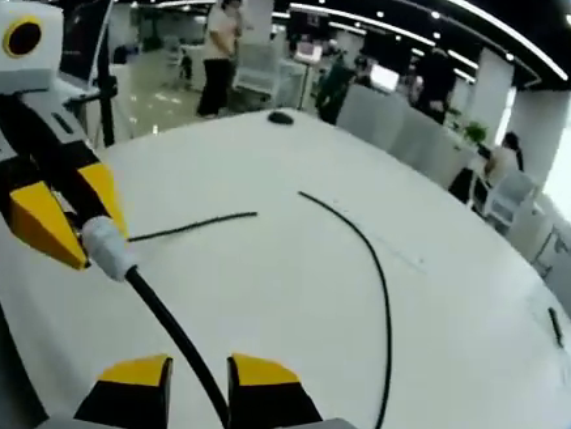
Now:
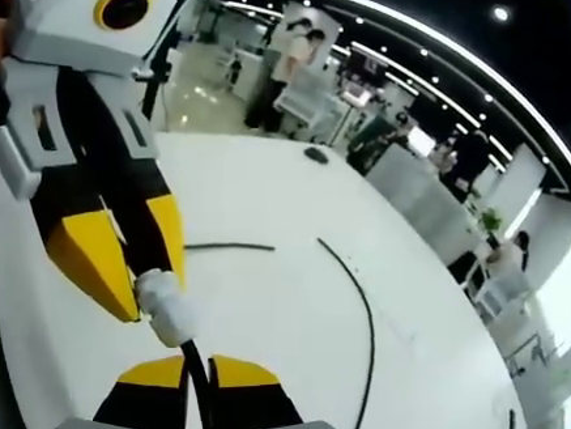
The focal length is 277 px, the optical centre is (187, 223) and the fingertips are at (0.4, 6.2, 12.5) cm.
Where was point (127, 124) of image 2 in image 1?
[56, 122]
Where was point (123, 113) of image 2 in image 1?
[51, 115]
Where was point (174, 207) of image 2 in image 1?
[106, 173]
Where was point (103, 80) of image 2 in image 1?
[30, 96]
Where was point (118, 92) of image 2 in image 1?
[44, 101]
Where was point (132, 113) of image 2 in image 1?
[59, 113]
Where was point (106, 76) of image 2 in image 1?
[32, 92]
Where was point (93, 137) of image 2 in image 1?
[28, 136]
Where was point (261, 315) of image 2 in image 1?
[258, 276]
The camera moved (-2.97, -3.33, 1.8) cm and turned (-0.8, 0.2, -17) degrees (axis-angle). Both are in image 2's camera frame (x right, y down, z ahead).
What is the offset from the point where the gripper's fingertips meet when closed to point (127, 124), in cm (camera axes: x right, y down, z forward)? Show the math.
Same point in image 1: (56, 122)
Lens distortion: too large to triangulate
Depth by eye ≈ 13.3 cm
Right of the camera ≈ -3.1 cm
Down from the camera ≈ -5.0 cm
From the fingertips = (right, down, depth) − fingertips = (-3.1, -5.0, 13.3) − (0.4, 6.2, 12.5) = (-3.5, -11.2, 0.8) cm
Would closing now pinch that exact spot? no
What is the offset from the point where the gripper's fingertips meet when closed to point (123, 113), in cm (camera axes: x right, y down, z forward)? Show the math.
Same point in image 1: (51, 115)
Lens distortion: too large to triangulate
Depth by eye ≈ 13.6 cm
Right of the camera ≈ -3.4 cm
Down from the camera ≈ -5.9 cm
From the fingertips = (right, down, depth) − fingertips = (-3.4, -5.9, 13.6) − (0.4, 6.2, 12.5) = (-3.8, -12.1, 1.1) cm
Would closing now pinch that exact spot? no
